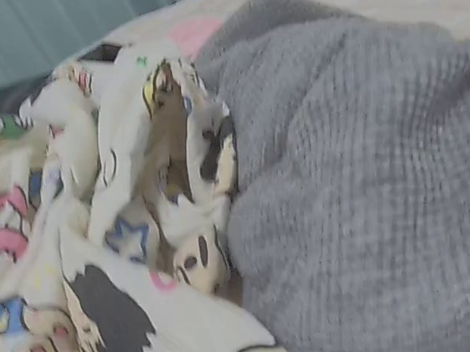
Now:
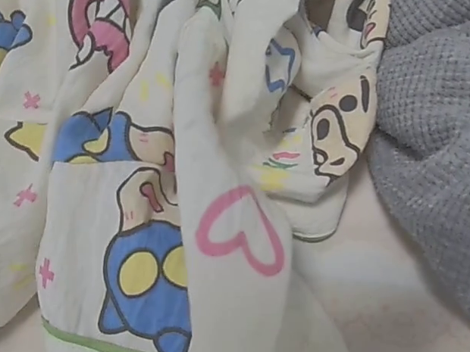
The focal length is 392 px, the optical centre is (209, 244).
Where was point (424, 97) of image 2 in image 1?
[250, 242]
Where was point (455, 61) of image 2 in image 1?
[267, 204]
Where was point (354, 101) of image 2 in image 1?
[194, 260]
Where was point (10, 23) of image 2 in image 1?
out of view
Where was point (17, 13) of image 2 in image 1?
out of view
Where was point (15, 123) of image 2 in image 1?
out of view
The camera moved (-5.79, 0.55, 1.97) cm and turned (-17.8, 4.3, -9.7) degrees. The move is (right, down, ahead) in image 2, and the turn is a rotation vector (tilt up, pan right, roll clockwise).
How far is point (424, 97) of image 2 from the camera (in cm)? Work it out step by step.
In image 1: (250, 242)
Lens distortion: too large to triangulate
Depth by eye ≈ 10.8 cm
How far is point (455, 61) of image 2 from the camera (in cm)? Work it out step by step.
In image 1: (267, 204)
Lens distortion: too large to triangulate
Depth by eye ≈ 9.8 cm
